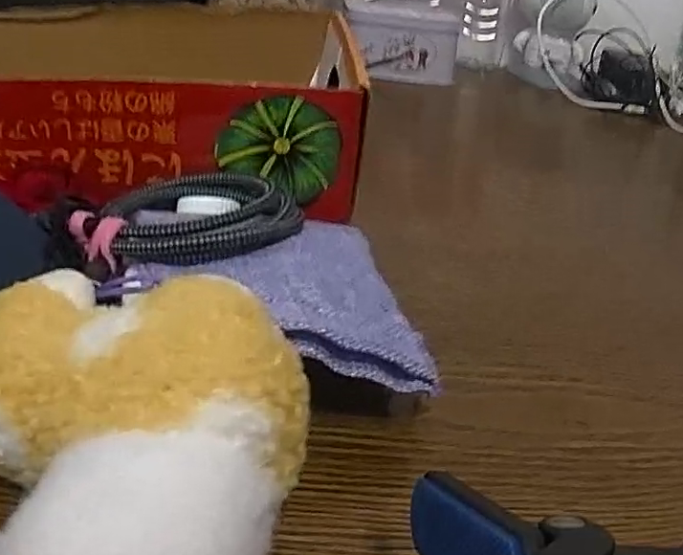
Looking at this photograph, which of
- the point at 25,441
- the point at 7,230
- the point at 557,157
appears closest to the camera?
the point at 25,441

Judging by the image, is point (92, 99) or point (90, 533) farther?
point (92, 99)

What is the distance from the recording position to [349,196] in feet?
1.146

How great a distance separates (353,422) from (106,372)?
106 millimetres

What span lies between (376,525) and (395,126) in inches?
14.57

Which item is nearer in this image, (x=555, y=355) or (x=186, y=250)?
(x=186, y=250)

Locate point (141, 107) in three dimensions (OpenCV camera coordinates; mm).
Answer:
(-91, -80, 316)

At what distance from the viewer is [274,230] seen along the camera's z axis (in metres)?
0.271

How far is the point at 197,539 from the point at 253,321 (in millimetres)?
55

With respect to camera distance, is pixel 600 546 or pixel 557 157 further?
pixel 557 157

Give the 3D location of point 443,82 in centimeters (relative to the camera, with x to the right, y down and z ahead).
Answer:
(10.0, -17.9, 64.5)

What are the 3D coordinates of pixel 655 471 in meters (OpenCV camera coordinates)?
(0.115, 0.066, 0.231)

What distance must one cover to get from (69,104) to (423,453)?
0.224 meters

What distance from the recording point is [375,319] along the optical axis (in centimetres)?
23.9

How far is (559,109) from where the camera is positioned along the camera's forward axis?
634 mm

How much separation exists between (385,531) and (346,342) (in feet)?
0.189

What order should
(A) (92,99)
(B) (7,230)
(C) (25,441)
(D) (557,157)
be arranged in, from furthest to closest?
(D) (557,157) → (A) (92,99) → (B) (7,230) → (C) (25,441)

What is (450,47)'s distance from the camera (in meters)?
0.631

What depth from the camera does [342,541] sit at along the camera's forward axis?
0.191m

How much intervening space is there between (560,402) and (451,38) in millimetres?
454

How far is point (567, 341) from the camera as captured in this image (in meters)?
0.295

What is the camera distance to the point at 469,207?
0.403 metres

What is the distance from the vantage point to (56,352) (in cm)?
16.2
